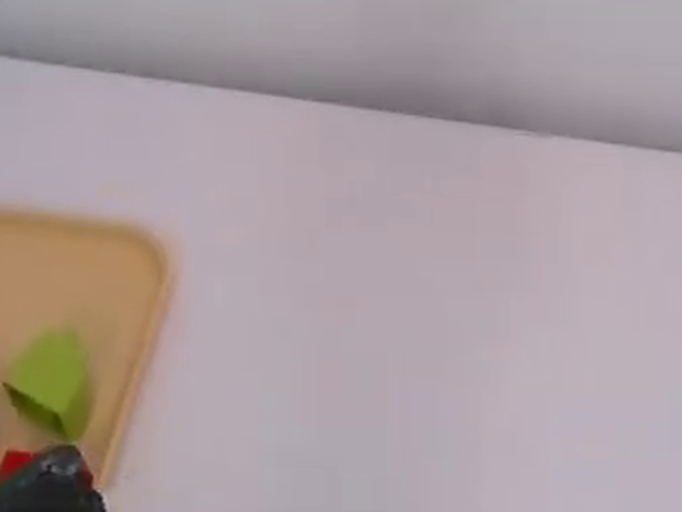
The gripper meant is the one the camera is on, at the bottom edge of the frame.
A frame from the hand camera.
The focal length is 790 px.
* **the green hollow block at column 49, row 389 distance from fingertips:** 28.8 centimeters
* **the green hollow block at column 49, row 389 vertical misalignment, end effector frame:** down 14.1 centimeters
